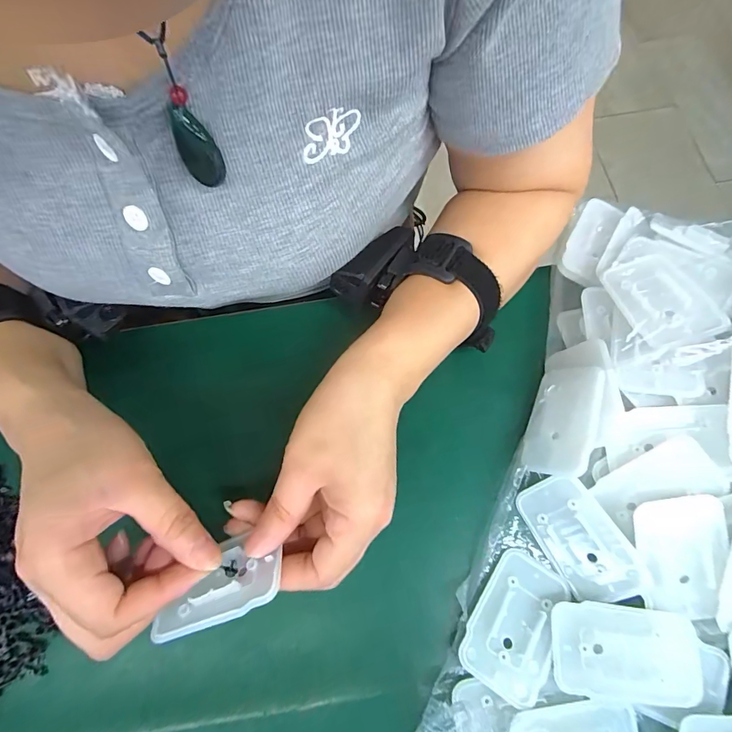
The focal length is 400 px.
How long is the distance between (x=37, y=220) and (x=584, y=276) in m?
0.32

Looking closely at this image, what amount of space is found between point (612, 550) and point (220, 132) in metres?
0.28

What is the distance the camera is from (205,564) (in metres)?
0.20

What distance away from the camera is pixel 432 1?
145 millimetres

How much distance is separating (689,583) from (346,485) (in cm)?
18.8

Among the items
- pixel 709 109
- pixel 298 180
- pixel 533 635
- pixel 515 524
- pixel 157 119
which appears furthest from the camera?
pixel 709 109

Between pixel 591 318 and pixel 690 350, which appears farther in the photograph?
pixel 591 318

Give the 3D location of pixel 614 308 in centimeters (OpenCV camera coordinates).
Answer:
(16.0, -3.7, 26.1)

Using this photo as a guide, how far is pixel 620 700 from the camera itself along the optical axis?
20.6 centimetres

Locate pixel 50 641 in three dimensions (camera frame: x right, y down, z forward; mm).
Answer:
(-184, 160, 235)

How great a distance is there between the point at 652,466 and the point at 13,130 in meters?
0.34

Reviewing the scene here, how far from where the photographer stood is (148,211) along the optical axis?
0.18m

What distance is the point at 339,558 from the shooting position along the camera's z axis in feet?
0.61

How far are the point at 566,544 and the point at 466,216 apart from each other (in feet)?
0.68

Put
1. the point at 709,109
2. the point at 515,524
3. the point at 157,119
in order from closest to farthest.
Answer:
the point at 157,119 → the point at 515,524 → the point at 709,109

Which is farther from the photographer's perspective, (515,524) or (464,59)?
(515,524)

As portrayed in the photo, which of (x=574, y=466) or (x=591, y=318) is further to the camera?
(x=591, y=318)

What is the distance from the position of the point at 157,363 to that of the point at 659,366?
32.3 cm

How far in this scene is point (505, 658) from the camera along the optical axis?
0.703ft

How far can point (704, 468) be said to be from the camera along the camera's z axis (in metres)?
0.21

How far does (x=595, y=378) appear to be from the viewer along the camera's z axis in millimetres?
239

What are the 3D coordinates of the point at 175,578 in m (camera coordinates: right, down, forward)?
(-0.090, 0.100, 0.191)

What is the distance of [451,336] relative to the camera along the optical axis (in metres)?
0.23
